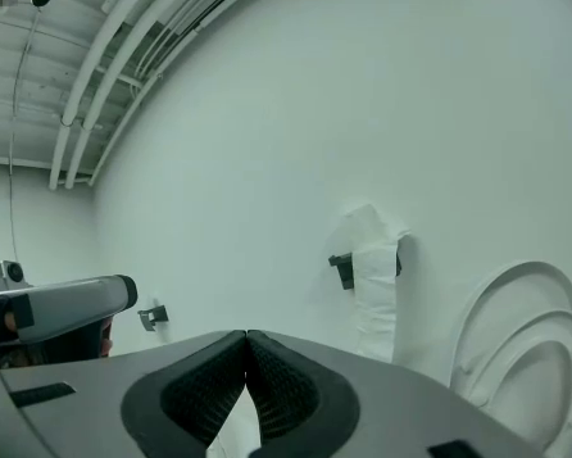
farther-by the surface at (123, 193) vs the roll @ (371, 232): 26 in.
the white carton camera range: No white carton in view.
